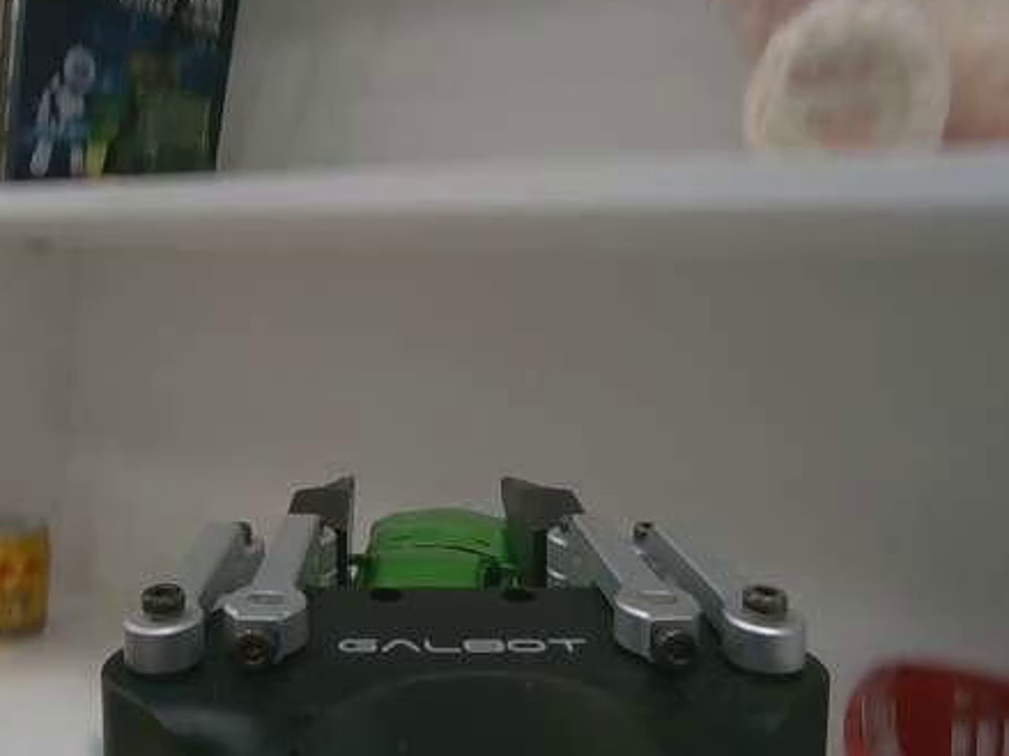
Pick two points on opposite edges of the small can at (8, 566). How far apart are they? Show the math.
Actual span ≈ 9.2 cm
Edges: (8, 515), (8, 635)
Apparent span = 635 − 515 = 120 px
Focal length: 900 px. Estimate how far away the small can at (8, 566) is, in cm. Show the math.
Depth = focal length × actual span / apparent span = 900 × 9.2 / 120 = 69.0 cm
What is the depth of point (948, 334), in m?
0.48
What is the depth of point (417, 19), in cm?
67.7
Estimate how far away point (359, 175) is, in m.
0.41
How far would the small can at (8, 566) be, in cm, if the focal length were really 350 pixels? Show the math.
Depth = focal length × actual span / apparent span = 350 × 9.2 / 120 = 26.8 cm
